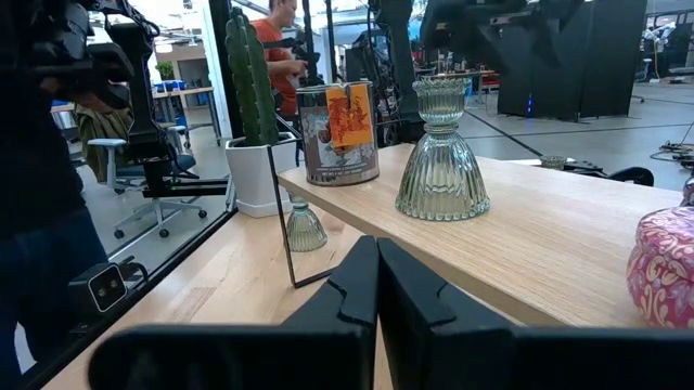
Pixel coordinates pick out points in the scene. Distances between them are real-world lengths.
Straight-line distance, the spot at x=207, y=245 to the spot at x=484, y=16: 0.510 meters.
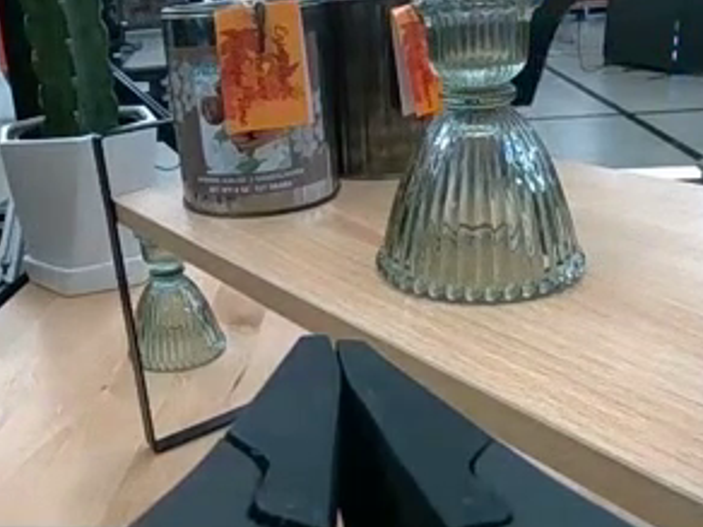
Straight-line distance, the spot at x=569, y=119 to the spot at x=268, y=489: 4.711 meters.
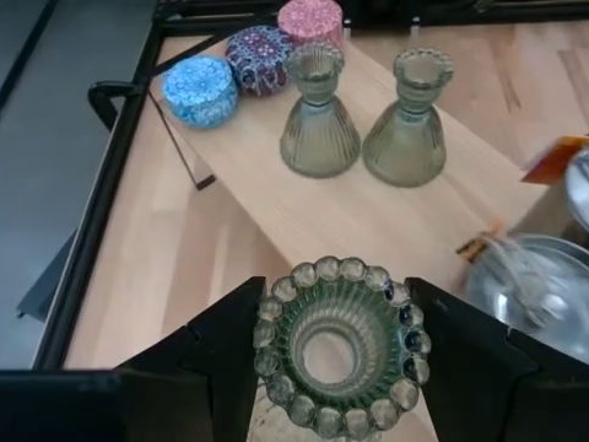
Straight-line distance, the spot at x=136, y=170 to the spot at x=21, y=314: 0.550 meters.
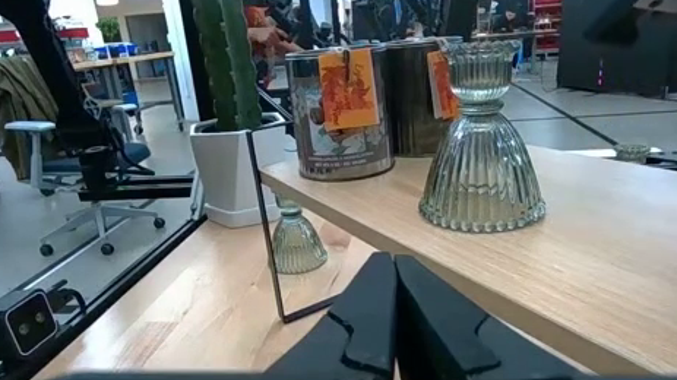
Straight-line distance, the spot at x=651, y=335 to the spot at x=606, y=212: 0.111 meters.
